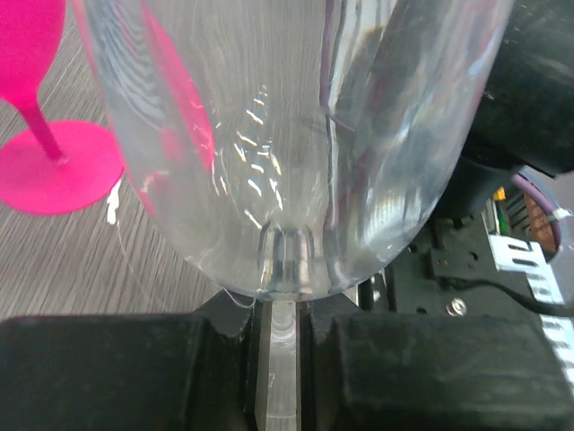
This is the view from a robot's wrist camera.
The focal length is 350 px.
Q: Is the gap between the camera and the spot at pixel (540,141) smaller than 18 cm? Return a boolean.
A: True
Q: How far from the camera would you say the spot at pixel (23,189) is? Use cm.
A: 20.3
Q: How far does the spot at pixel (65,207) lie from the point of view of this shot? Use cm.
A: 20.1
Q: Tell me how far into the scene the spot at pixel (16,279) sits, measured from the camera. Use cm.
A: 17.8
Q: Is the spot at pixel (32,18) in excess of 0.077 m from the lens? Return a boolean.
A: True
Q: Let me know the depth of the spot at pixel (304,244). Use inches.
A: 3.4
